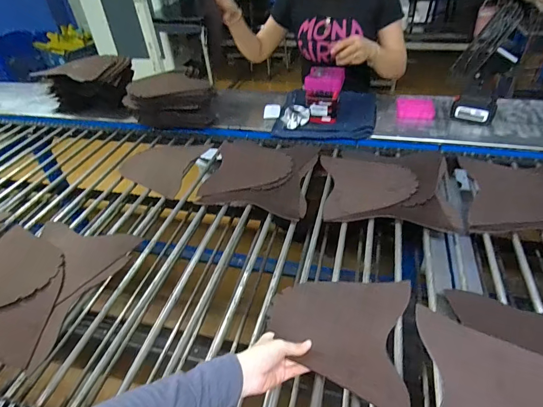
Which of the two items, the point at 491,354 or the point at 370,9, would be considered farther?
the point at 370,9

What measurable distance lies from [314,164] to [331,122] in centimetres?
19.1

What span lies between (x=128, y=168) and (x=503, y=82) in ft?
3.531

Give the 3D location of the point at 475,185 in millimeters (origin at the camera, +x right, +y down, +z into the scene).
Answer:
(484, -42, 837)

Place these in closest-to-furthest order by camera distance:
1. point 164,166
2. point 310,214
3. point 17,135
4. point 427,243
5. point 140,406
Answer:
point 140,406, point 427,243, point 310,214, point 164,166, point 17,135

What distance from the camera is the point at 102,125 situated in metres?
1.175

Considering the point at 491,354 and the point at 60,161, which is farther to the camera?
the point at 60,161

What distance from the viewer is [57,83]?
1217 millimetres

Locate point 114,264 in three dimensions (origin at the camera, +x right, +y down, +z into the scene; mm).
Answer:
(-322, 125, 721)

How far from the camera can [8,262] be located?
0.756 meters

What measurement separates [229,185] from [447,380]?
2.013 ft

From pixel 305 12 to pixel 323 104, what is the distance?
0.349 m

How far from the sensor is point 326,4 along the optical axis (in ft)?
3.555

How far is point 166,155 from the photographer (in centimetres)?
102.6

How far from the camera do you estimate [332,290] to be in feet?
2.117

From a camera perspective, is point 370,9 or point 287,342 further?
point 370,9

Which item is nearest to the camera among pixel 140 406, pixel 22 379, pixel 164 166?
pixel 140 406

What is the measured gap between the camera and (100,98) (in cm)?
117.2

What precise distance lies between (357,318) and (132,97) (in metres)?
0.921

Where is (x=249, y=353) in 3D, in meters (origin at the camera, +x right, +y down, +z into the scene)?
(-0.030, 0.207, 0.485)

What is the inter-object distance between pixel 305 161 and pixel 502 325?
57.5 cm

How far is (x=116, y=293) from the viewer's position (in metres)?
0.678

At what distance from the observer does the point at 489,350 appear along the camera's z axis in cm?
52.7
